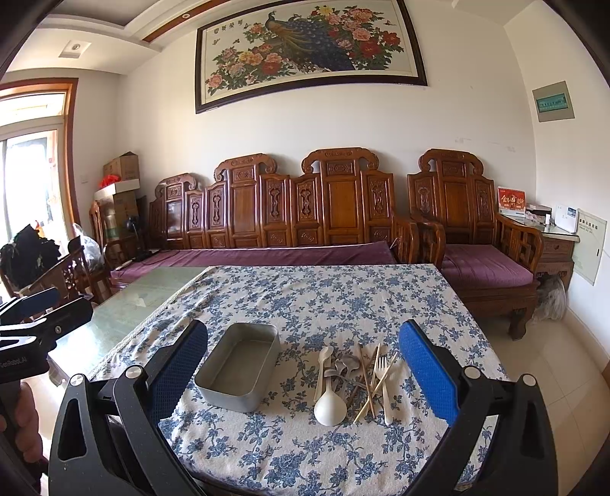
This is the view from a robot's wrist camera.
### Find how much deeper point (271, 238) is than the metal tin located at (238, 368) in this image. Use metres. Number only.
1.20

### Is point (257, 432) nearer the camera than point (252, 153) is?
Yes

### What distance separates point (233, 231) from the camera (metres)? Number only.
1.71

### closer one? point (311, 268) / point (139, 185)
point (311, 268)

### What is the depth value of point (160, 173) (metres)? Number only.
1.82

